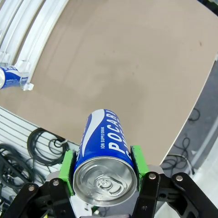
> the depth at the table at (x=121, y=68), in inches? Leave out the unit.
17.9
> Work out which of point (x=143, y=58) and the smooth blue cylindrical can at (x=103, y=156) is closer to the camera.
smooth blue cylindrical can at (x=103, y=156)
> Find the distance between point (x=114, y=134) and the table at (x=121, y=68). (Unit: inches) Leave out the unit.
13.4
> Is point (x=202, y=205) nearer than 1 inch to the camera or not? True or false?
false
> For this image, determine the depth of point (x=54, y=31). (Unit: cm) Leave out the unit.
42.1
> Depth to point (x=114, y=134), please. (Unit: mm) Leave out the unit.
143
